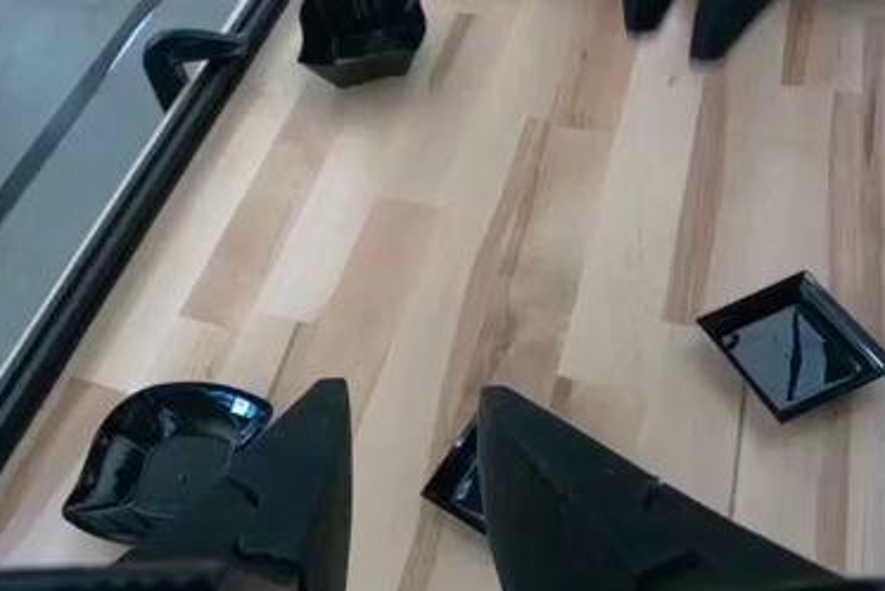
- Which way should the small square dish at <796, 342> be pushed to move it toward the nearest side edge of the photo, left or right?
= right
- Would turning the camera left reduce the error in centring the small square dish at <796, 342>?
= no
